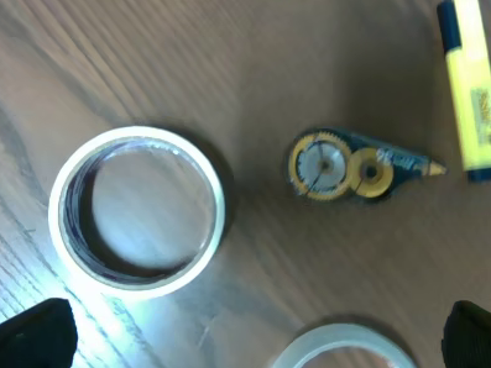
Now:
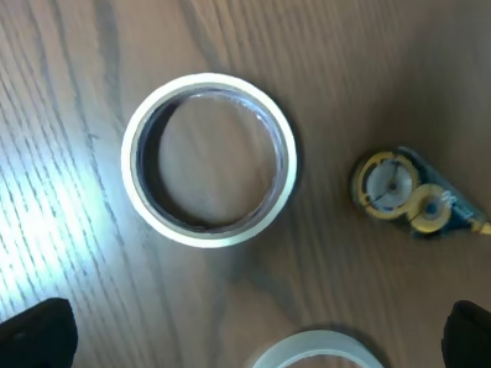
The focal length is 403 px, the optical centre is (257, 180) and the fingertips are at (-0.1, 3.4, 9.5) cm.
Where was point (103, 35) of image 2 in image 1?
[4, 136]
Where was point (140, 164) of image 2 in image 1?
[80, 239]
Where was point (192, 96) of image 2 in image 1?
[105, 158]
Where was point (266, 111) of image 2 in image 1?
[175, 146]
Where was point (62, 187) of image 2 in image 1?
[18, 288]
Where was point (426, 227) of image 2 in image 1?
[374, 191]
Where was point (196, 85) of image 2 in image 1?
[97, 149]
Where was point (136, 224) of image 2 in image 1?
[100, 296]
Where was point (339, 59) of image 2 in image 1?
[229, 69]
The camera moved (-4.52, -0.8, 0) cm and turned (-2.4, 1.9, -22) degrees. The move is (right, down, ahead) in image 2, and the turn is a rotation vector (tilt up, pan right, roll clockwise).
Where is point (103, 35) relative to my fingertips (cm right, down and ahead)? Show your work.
Match in image 1: (4, 136)
Lens distortion: small
Without the rotation = (4, 136) rotated by (2.4, -1.9, 22) degrees = (22, 21)
Parallax in x = 22 - 103 = -81 px
Pixels from centre = 22 - 257 = -235 px
Depth = (focal length · move right - pixels from centre · move ahead) / parallax = (403 · (-4.52) - (-235) · 0) / (-81) = (-1821.56 - 0) / (-81) = -1821.56 / (-81) = 22.5 cm
Right of the camera = (x - centre x) · depth / focal length = (103 - 257) · 22.5 / 403 = -8.6 cm
Down from the camera = (y - centre y) · depth / focal length = (35 - 180) · 22.5 / 403 = -8.1 cm
From the fingertips = (right, down, depth) - fingertips = (-8.6, -8.1, 22.5) - (-0.1, 3.4, 9.5) = (-8.5, -11.5, 13.0) cm
Between the fingers? no
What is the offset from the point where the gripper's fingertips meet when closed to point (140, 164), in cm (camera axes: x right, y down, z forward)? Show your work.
Match in image 1: (80, 239)
Lens distortion: small
Without the rotation = (80, 239) rotated by (2.4, -1.9, 22) degrees = (58, 149)
Parallax in x = 58 - 140 = -82 px
Pixels from centre = 58 - 257 = -199 px
Depth = (focal length · move right - pixels from centre · move ahead) / parallax = (403 · (-4.52) - (-199) · 0) / (-82) = (-1821.56 - 0) / (-82) = -1821.56 / (-82) = 22.2 cm
Right of the camera = (x - centre x) · depth / focal length = (140 - 257) · 22.2 / 403 = -6.4 cm
Down from the camera = (y - centre y) · depth / focal length = (164 - 180) · 22.2 / 403 = -0.9 cm
From the fingertips = (right, down, depth) - fingertips = (-6.4, -0.9, 22.2) - (-0.1, 3.4, 9.5) = (-6.3, -4.3, 12.7) cm
Between the fingers? no
